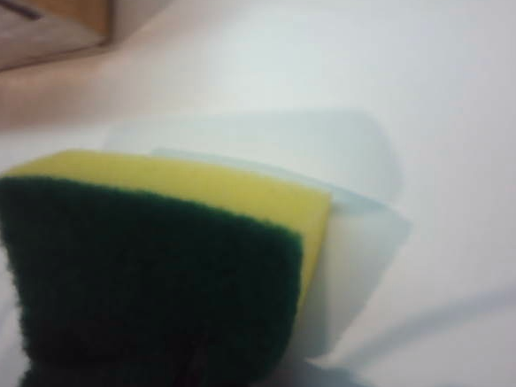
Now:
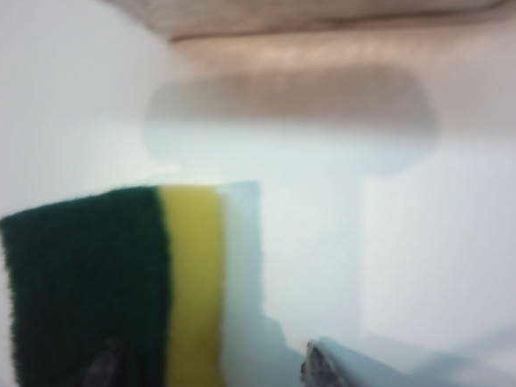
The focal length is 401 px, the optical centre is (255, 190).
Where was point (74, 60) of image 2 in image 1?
out of view
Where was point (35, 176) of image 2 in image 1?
out of view
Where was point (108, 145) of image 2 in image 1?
out of view
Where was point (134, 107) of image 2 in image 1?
out of view
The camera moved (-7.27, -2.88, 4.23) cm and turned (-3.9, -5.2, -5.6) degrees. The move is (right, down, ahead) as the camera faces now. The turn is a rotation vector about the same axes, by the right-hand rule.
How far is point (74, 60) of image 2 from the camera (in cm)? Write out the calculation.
Match in image 1: out of view, so can't triangulate
Depth by eye ~ 17.0 cm
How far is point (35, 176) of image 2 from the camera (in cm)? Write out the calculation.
Match in image 1: out of view, so can't triangulate
Depth by eye ~ 18.3 cm
